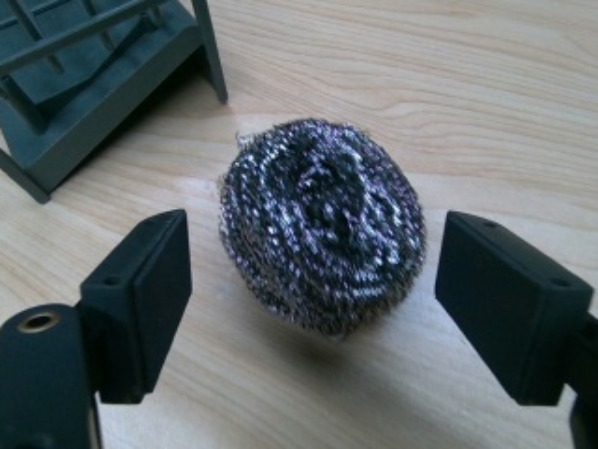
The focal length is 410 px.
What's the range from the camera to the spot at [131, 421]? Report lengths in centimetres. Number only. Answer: 12.8
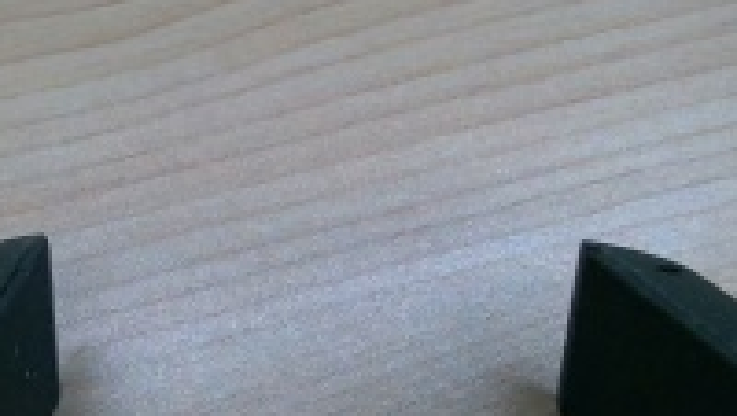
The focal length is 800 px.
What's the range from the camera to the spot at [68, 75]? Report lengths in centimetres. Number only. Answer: 13.0
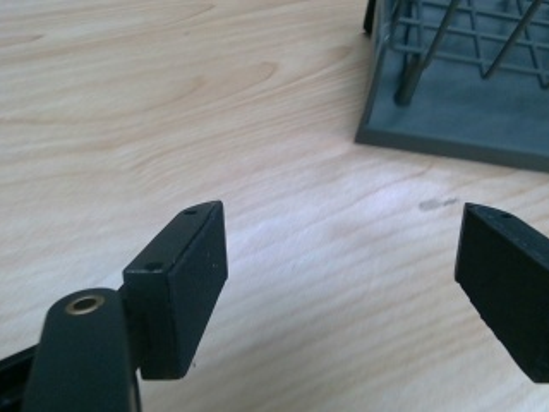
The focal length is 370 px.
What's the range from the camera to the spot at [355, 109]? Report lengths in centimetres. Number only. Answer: 20.2
